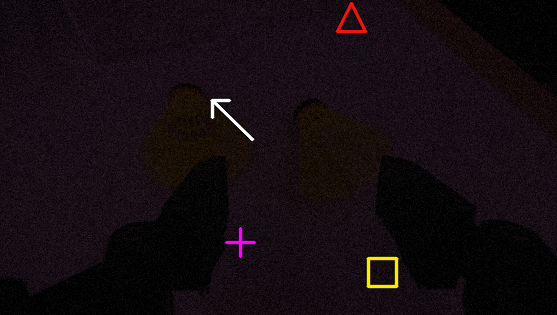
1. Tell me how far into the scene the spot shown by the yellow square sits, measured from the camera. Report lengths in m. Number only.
0.185
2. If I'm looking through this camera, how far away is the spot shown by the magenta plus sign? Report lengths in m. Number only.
0.182
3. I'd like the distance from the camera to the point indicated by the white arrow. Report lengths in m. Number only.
0.232
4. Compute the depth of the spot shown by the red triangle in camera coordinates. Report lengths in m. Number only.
0.312
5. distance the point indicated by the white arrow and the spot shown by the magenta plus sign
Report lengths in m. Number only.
0.116
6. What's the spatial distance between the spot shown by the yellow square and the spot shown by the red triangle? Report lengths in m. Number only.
0.262
